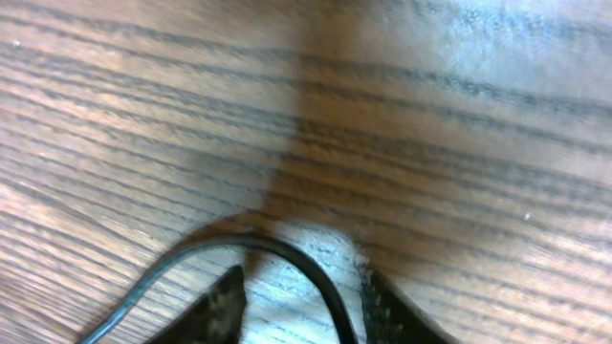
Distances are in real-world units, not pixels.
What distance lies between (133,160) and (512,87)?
10.4 cm

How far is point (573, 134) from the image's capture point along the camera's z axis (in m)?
0.075

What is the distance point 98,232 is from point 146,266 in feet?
0.063

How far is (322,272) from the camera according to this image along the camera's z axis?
9.7 centimetres

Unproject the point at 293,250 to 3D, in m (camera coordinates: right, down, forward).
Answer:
(-0.004, 0.024, 0.096)

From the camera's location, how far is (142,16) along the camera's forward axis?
0.257 ft

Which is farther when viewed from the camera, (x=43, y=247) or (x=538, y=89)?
(x=43, y=247)

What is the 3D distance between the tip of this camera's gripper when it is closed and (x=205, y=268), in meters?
0.034

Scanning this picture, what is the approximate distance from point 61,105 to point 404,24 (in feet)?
0.316

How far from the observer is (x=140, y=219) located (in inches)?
3.90

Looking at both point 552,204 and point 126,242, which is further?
point 126,242

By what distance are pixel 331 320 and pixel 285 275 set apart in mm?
23

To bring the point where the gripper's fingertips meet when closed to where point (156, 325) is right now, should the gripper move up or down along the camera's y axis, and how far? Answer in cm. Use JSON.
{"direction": "down", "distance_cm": 2.3}

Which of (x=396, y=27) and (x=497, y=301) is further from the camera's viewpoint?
(x=497, y=301)

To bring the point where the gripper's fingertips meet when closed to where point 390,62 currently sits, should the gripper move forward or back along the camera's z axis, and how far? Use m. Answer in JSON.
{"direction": "back", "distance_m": 0.020}

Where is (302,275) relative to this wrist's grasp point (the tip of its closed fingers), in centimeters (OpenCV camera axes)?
(0.0, -0.1, 0.3)

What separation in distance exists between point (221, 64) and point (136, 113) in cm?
2.9

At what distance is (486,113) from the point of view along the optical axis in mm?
76

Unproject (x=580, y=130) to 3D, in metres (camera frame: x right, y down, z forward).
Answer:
(0.067, -0.011, 0.075)

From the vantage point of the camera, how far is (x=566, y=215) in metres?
0.082

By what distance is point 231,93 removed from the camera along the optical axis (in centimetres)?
8.2

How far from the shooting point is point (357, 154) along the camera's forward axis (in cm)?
8.3

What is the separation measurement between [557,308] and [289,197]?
0.087m

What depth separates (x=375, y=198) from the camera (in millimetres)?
87

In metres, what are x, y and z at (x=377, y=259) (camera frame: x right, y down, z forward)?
(0.021, 0.026, 0.094)
